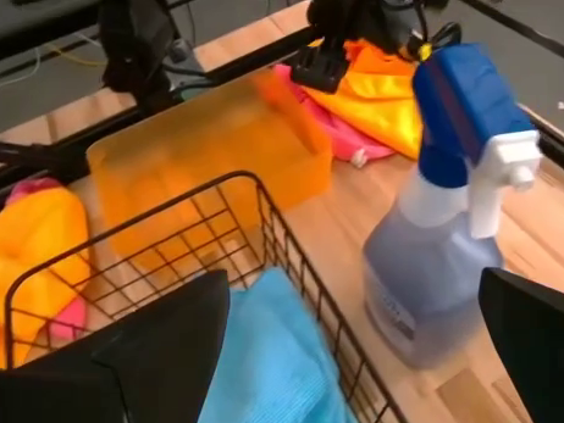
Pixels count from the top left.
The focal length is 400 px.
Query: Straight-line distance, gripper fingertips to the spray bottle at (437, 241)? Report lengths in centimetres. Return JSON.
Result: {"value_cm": 16.2}
